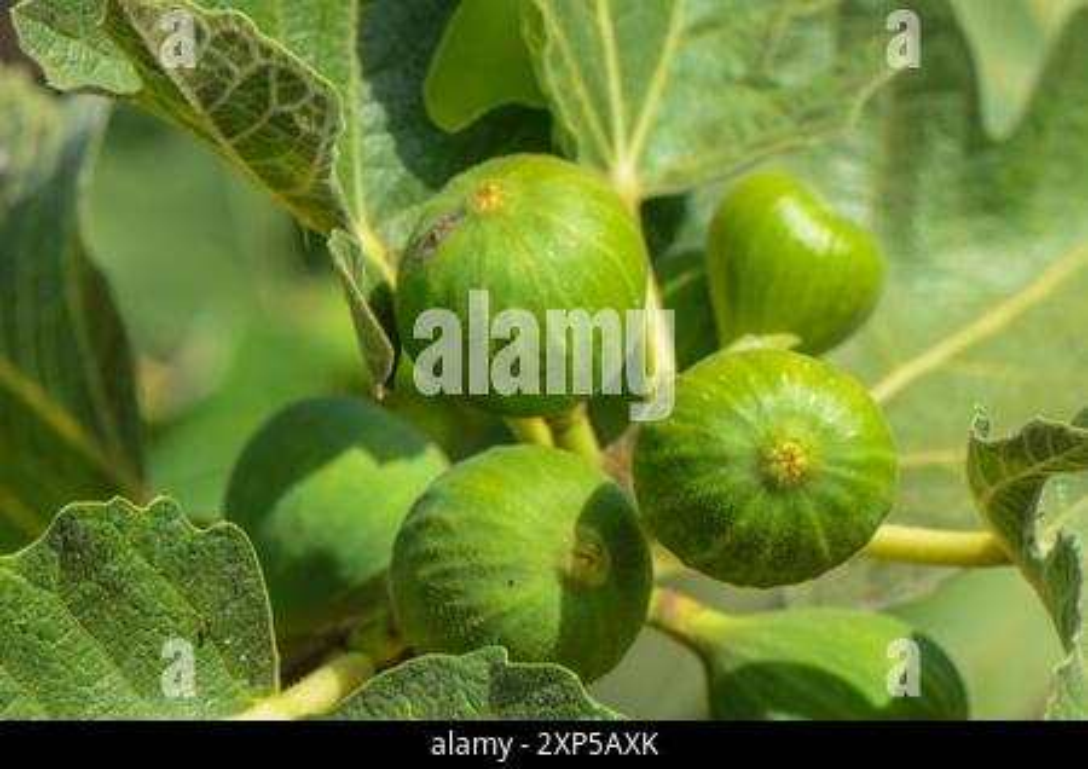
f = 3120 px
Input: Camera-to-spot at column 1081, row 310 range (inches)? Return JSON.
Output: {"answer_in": 22.1}
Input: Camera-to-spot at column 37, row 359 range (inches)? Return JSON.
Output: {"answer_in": 22.9}
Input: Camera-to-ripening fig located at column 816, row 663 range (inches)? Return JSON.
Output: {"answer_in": 19.1}
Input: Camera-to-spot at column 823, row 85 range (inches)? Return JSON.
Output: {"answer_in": 21.0}
